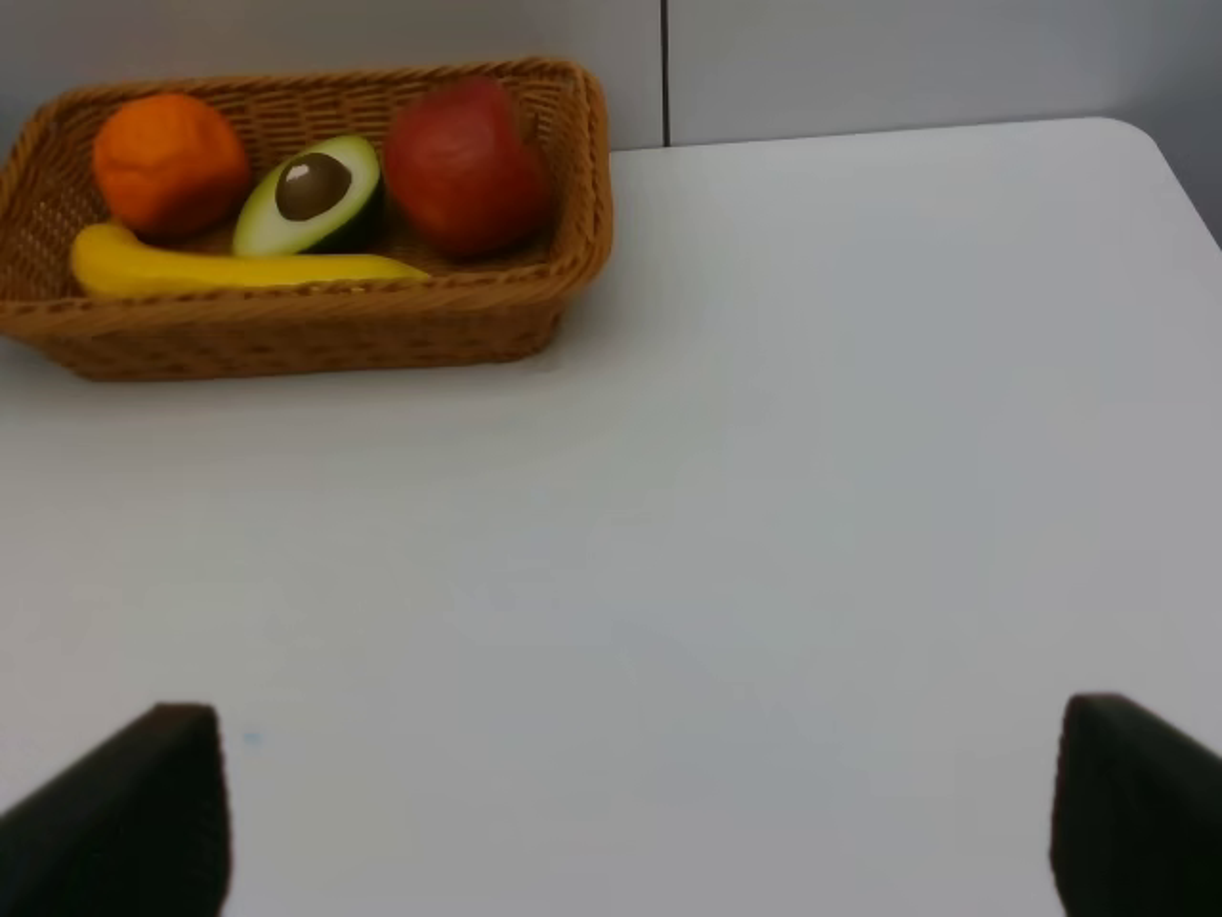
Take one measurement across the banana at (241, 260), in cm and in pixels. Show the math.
Real size ≈ 15.7 cm
Opposite edges: (71, 260), (394, 260)
Size in pixels = 394 − 71 = 323 px
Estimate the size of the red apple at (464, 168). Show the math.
Real size ≈ 7.6 cm
Opposite edges: (433, 94), (498, 247)
Size in pixels = √((498 − 433)² + (247 − 94)²) = 166 px
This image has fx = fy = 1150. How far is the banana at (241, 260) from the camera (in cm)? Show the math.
Distance from the camera = focal length × real size / size in pixels = 1150 × 15.7 / 323 = 55.9 cm
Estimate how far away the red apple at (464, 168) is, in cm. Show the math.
Distance from the camera = focal length × real size / size in pixels = 1150 × 7.6 / 166 = 52.7 cm
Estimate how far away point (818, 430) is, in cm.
50.5
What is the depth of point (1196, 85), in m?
0.651
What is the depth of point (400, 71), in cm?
60.7
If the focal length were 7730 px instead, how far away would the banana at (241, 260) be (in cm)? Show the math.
Distance from the camera = focal length × real size / size in pixels = 7730 × 15.7 / 323 = 375.7 cm
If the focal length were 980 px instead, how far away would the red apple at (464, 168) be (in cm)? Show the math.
Distance from the camera = focal length × real size / size in pixels = 980 × 7.6 / 166 = 44.9 cm
